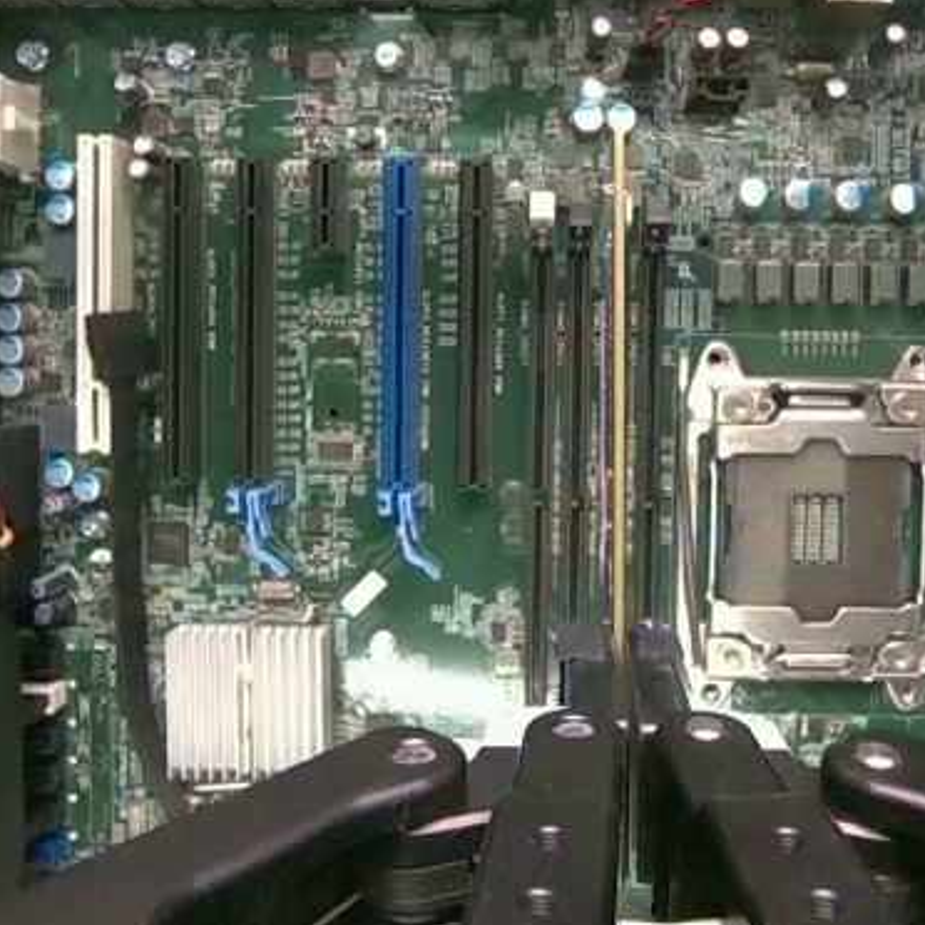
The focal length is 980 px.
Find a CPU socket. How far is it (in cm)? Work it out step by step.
Location: (819, 481)
Endpoints: (814, 680), (820, 379)
Apparent size = √((820 - 814)² + (680 - 379)²) = 301 px
True size ≈ 8.4 cm
Depth = focal length · true size / apparent size = 980 · 8.4 / 301 = 27.3 cm
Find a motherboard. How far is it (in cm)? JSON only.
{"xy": [560, 319], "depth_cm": 27.3}
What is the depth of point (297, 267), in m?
0.276
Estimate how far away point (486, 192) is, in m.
0.267
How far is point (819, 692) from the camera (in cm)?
27.7
